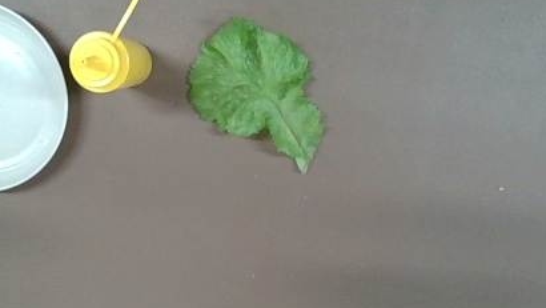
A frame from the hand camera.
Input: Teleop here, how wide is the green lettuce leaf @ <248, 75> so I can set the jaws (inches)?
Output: 5.6 in
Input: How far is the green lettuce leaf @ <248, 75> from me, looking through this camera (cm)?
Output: 52.3 cm
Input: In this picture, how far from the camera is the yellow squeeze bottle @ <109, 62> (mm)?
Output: 392 mm
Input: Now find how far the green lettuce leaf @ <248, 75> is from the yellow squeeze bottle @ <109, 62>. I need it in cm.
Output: 17.4 cm
